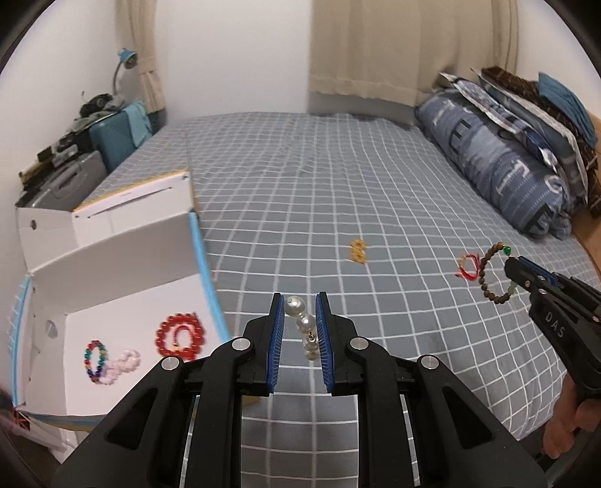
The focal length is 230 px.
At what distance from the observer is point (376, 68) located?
30.33 inches

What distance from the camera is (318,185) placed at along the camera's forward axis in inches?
23.87

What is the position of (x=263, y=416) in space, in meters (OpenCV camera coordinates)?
(-0.039, 0.192, 0.207)

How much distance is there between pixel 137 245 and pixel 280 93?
107.5cm

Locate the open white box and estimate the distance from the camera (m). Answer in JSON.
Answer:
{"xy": [124, 278], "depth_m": 0.288}

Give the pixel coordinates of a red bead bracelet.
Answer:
[181, 335]

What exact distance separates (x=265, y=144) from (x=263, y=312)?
728mm

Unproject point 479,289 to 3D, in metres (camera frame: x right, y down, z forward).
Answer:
(0.342, 0.081, 0.333)

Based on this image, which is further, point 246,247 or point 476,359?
point 246,247

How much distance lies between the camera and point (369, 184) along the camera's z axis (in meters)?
0.63

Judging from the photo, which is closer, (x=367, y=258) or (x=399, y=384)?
(x=399, y=384)

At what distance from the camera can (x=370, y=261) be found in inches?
15.29

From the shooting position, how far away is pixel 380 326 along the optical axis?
0.971 feet

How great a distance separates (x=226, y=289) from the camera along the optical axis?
0.34 metres

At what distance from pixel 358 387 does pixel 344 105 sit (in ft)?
4.12

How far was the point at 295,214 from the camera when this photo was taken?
50.0 centimetres

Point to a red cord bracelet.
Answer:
[470, 265]

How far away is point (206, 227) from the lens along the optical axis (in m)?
0.45

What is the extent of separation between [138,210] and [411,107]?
4.306ft

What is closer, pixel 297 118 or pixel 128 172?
pixel 128 172
